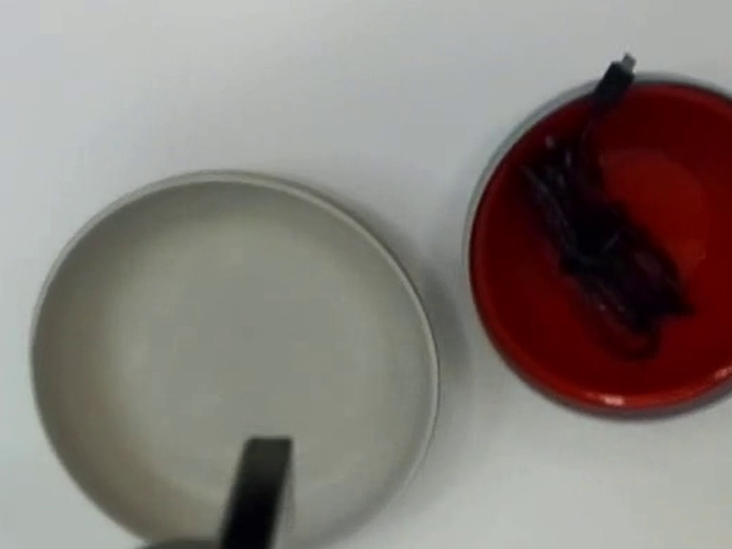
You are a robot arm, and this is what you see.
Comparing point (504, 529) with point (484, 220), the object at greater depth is point (504, 529).
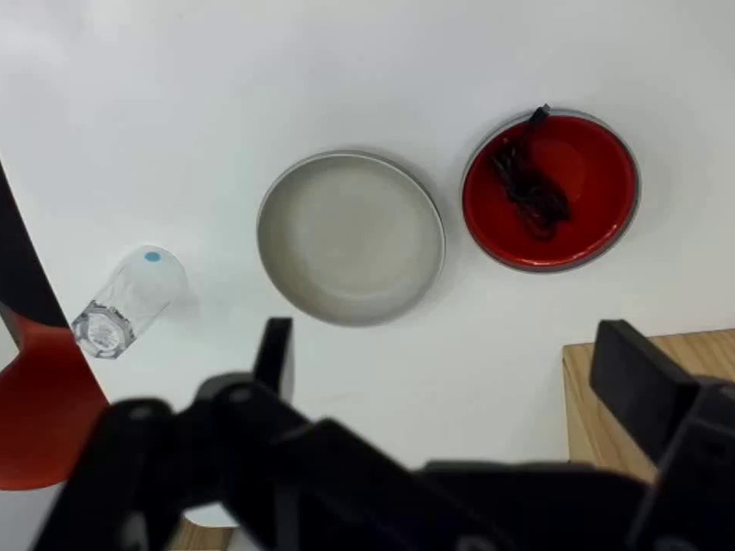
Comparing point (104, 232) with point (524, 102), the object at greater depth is point (104, 232).
